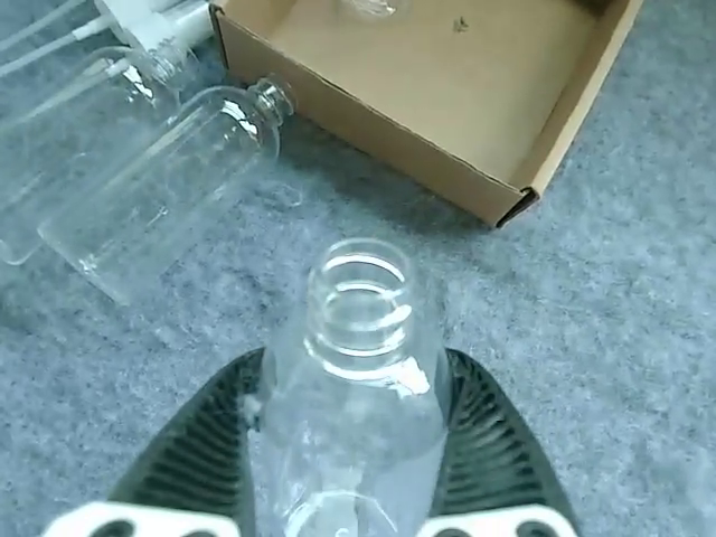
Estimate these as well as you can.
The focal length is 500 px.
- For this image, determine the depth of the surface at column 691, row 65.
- about 27.6 centimetres
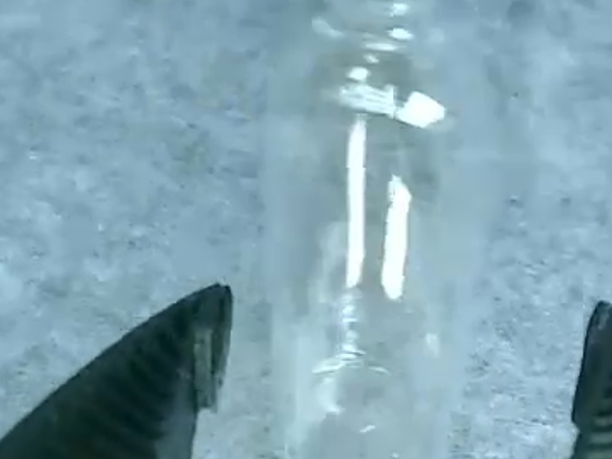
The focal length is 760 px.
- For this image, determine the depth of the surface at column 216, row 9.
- about 15.0 centimetres
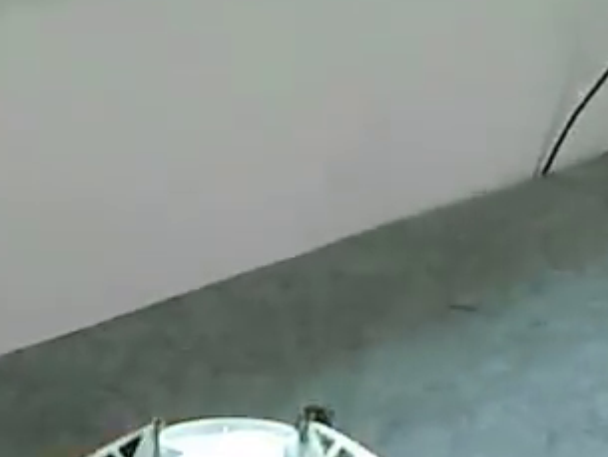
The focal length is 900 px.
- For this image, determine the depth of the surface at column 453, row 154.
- about 65.7 centimetres
